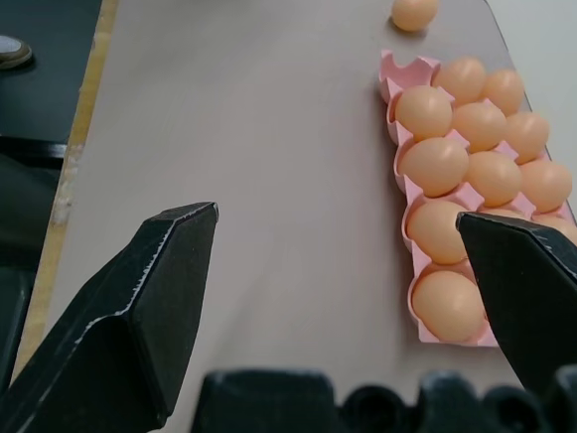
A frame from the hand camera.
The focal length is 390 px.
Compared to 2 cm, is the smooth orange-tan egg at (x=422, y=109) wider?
Yes.
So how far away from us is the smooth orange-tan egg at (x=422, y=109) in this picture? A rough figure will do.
29 cm.
